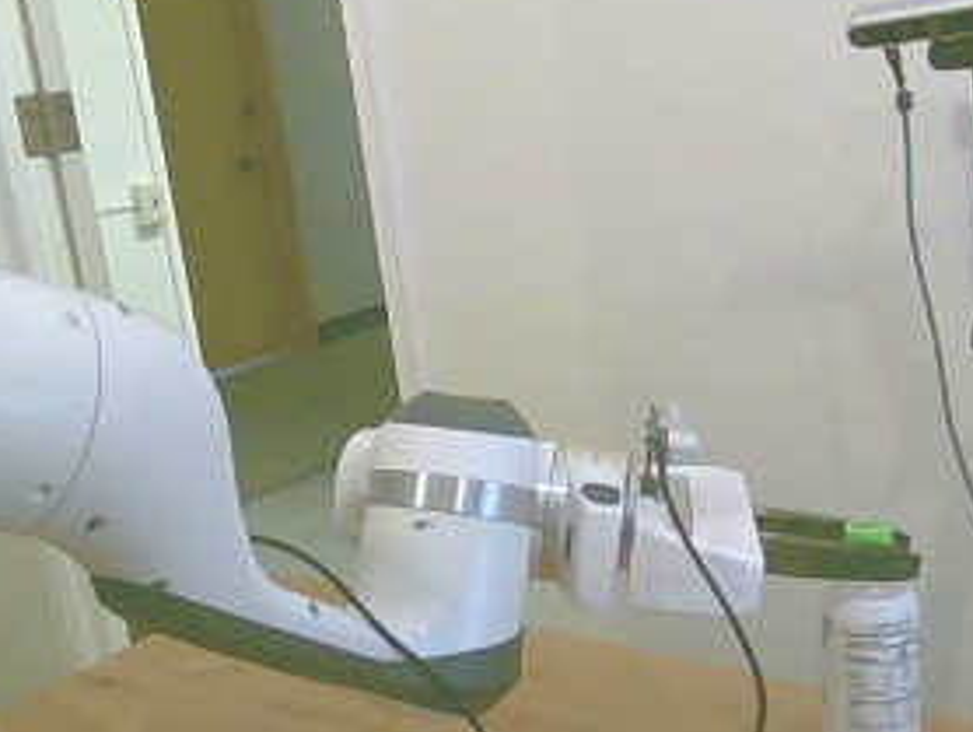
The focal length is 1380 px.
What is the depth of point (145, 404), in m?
0.60
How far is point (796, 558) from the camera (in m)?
0.82
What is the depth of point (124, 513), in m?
0.61
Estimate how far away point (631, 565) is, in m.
0.77
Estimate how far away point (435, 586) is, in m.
0.73
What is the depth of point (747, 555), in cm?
75.4
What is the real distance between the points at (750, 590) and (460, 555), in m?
0.16
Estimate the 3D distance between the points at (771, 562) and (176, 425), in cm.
37.2
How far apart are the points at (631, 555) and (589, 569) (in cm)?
2.5
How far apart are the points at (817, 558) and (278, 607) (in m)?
0.33
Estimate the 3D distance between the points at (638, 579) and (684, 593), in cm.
2.7
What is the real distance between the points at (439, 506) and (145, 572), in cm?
16.9
